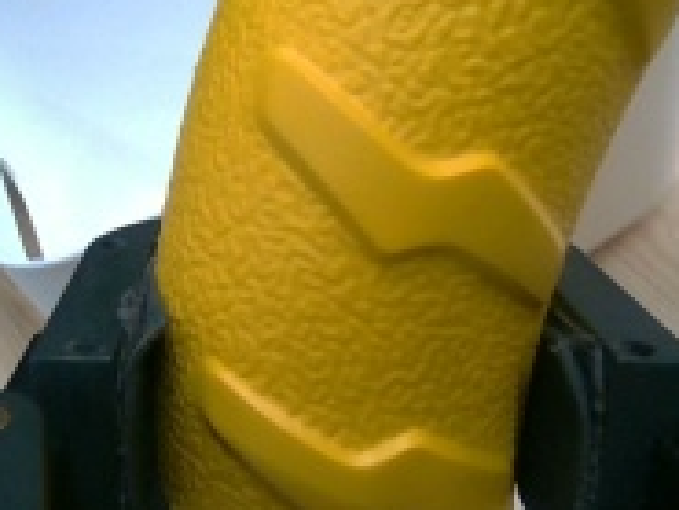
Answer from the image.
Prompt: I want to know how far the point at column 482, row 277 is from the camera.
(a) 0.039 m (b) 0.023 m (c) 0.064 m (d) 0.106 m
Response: (c)

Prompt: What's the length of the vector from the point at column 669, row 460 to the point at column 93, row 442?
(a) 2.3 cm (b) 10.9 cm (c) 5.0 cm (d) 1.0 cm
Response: (c)

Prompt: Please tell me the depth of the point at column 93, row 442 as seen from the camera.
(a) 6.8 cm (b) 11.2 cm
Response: (a)

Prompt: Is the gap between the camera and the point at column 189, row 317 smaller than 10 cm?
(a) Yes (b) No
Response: (a)

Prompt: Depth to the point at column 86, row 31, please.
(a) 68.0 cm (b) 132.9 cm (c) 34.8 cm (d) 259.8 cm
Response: (c)

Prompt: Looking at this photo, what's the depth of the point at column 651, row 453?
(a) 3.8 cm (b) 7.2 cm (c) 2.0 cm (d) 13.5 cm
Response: (b)

